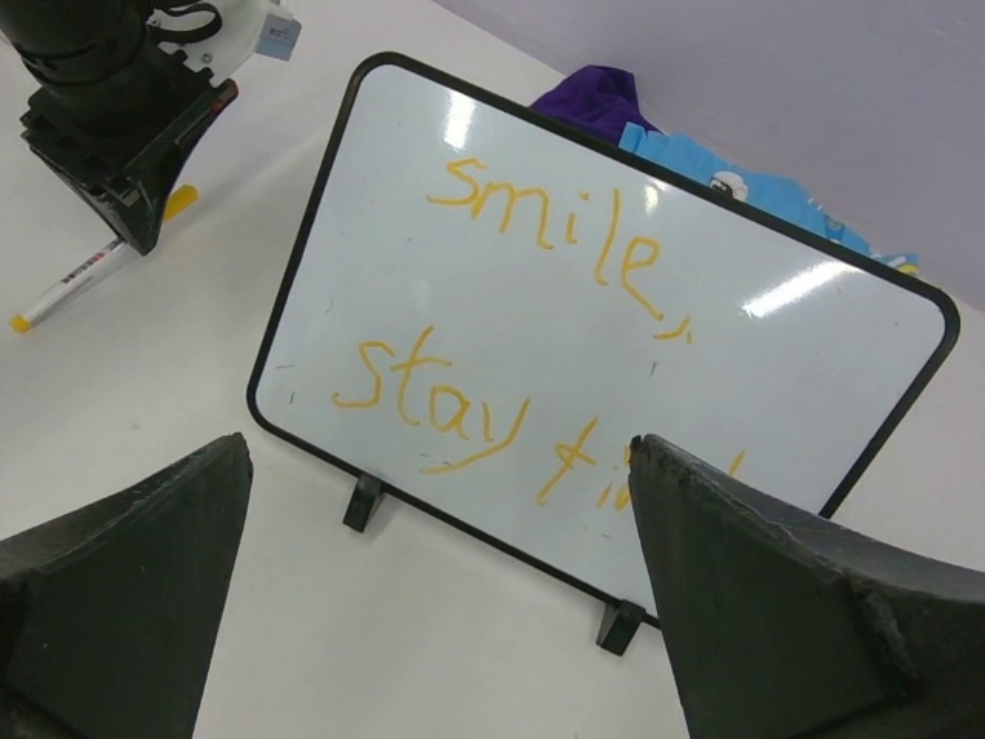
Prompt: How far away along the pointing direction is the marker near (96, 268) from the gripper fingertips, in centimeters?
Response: 24.3

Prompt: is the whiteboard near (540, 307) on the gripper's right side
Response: yes

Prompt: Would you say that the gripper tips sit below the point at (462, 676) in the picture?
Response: no

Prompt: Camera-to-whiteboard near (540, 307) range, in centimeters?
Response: 32.6

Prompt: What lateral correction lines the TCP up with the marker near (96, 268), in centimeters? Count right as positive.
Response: -22.5

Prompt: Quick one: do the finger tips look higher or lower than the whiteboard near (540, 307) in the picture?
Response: lower

